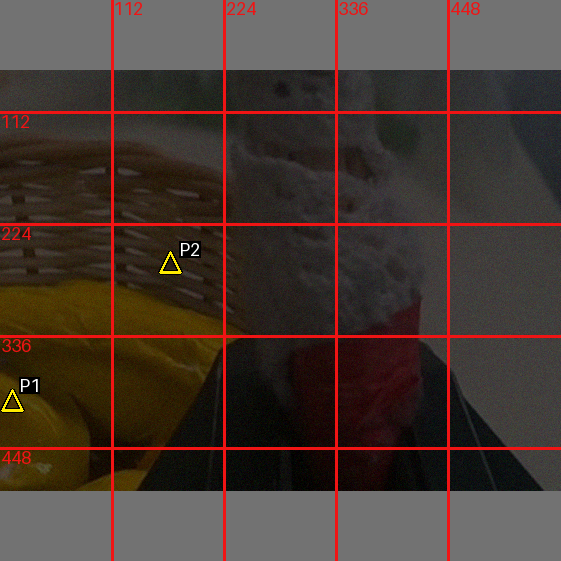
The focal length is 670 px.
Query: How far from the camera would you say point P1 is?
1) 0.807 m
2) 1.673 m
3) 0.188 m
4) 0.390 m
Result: 3) 0.188 m
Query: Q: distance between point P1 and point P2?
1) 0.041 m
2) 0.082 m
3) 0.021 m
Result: 2) 0.082 m
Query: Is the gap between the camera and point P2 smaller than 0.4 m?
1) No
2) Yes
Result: 2) Yes
